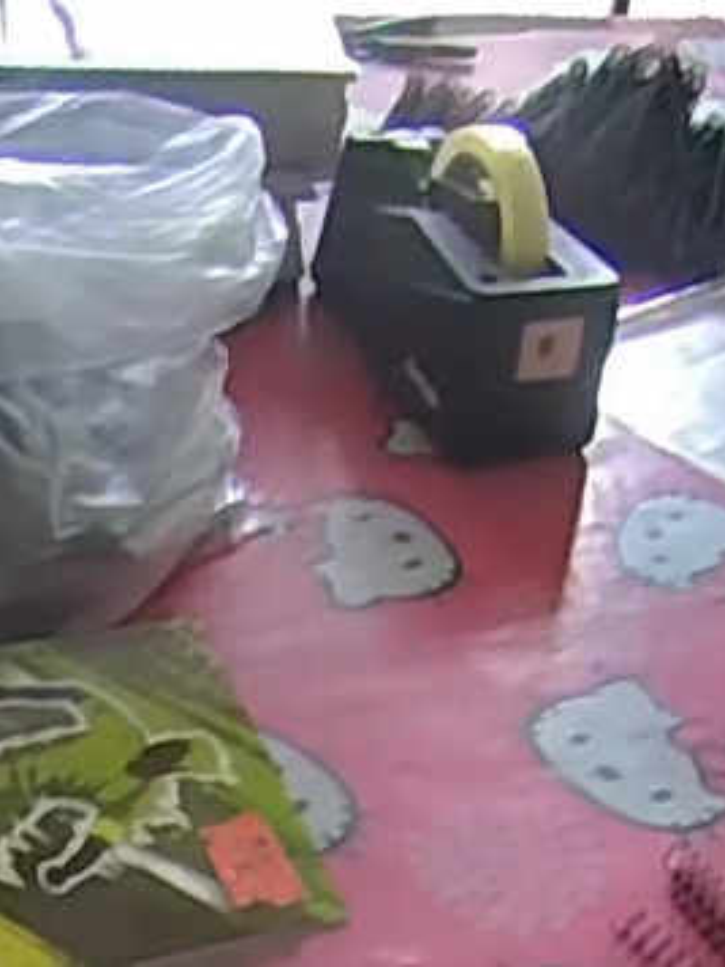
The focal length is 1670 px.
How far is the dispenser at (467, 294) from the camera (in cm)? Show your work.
Opposite edges: (469, 124), (469, 467)
True span: about 17.0 cm
Span in the image = 467 - 124 = 343 px
Depth = focal length * true span / span in the image = 1670 * 17.0 / 343 = 82.8 cm
